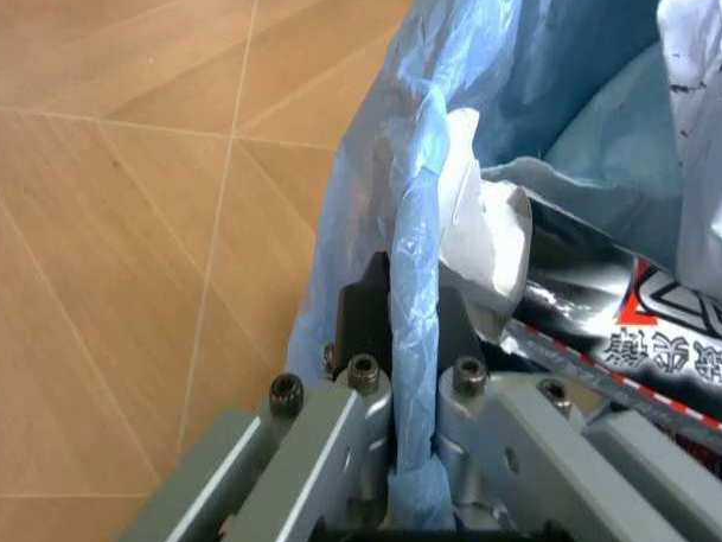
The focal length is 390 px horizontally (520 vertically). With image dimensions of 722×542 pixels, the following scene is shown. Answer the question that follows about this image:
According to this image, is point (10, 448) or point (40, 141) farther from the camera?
point (40, 141)

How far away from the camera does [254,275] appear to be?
51.7 centimetres

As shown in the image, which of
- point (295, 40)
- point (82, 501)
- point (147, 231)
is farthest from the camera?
point (295, 40)

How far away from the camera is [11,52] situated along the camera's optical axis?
613 millimetres

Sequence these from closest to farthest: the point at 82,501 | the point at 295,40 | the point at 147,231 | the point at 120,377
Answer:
the point at 82,501 → the point at 120,377 → the point at 147,231 → the point at 295,40

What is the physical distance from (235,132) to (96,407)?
0.348m

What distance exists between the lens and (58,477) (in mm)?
387

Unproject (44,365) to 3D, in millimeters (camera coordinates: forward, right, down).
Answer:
(428, -354, 80)

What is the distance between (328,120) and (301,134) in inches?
2.10

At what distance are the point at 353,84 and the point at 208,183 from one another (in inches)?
11.69

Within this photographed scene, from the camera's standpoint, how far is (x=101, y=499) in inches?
15.17

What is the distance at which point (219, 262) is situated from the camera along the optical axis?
0.517m

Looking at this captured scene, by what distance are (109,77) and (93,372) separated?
38.2cm

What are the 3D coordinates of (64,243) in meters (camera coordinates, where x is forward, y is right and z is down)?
(0.491, -0.380, -0.026)

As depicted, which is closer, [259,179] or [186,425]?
[186,425]

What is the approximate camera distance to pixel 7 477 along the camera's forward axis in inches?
15.00

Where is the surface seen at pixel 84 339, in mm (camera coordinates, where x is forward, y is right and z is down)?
(447, -322, 60)

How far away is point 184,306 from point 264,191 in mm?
173

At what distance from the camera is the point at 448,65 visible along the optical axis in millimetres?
118

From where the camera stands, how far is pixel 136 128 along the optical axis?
1.912 feet

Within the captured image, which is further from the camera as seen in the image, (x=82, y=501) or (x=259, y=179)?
(x=259, y=179)

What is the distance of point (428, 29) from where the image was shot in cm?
12.3

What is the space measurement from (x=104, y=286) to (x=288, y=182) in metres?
0.264
